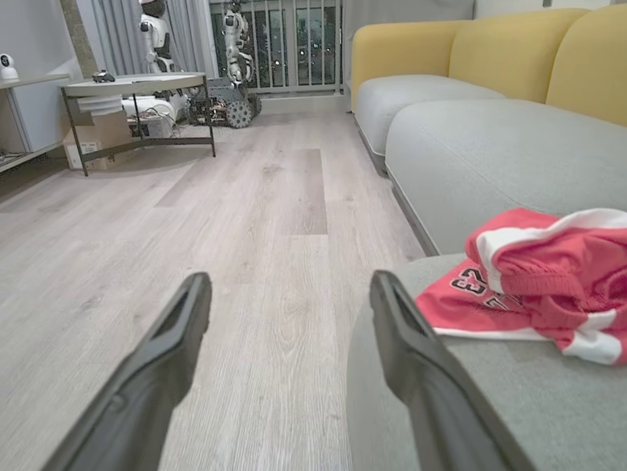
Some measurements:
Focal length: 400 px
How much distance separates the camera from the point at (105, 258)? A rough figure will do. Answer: 1.3 m
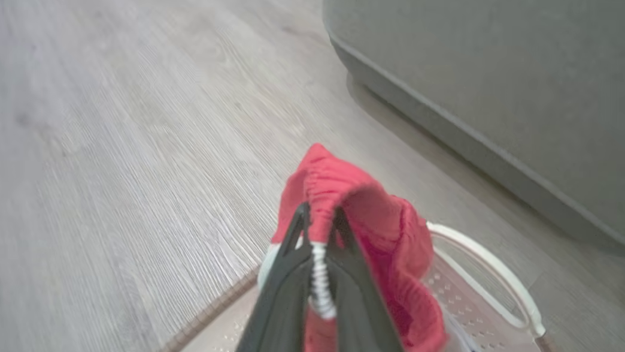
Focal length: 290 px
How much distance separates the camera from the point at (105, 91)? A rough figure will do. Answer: 0.6 m
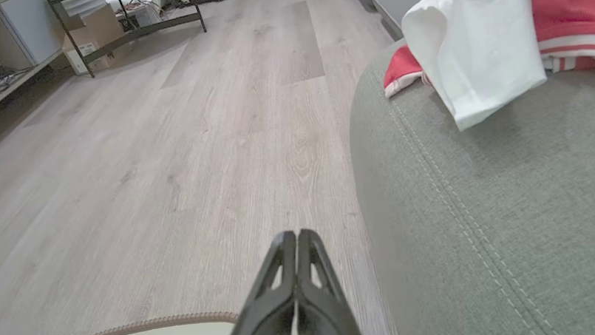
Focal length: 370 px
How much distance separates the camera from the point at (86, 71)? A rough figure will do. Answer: 2.2 m
